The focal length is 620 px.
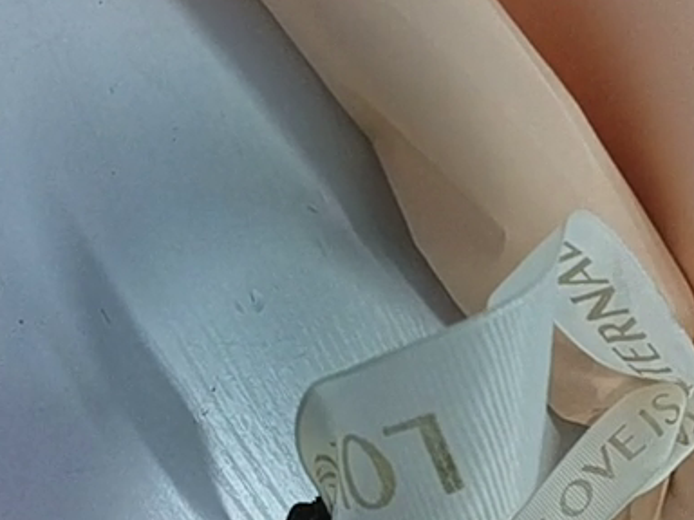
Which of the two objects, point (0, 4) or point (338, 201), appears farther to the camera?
point (338, 201)

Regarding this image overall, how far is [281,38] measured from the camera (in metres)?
0.165

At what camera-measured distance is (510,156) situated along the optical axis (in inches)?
4.73

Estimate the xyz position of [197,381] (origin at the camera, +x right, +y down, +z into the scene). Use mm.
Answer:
(-37, 30, 147)

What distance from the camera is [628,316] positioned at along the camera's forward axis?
0.376 ft

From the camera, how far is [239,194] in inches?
6.17

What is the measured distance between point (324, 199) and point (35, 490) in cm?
10.7

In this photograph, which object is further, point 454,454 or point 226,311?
point 226,311

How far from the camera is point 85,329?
136mm

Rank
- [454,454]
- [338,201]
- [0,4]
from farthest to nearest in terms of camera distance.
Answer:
[338,201], [0,4], [454,454]

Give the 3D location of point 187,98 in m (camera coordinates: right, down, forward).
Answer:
(-0.042, -0.042, 0.152)

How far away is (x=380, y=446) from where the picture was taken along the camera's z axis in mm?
70

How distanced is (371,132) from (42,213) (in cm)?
8.7

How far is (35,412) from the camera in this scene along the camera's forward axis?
129 millimetres

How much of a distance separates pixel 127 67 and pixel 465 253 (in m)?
0.097

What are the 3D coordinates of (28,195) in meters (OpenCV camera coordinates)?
(-0.076, -0.014, 0.132)

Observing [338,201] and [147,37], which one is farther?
[338,201]

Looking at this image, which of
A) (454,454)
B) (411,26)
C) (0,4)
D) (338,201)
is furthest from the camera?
(338,201)

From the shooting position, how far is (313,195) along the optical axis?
6.55 inches

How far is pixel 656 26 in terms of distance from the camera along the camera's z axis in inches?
4.20

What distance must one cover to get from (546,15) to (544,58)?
0.035 ft

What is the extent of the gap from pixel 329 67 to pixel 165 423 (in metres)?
0.094

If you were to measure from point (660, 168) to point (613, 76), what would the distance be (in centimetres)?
2.6
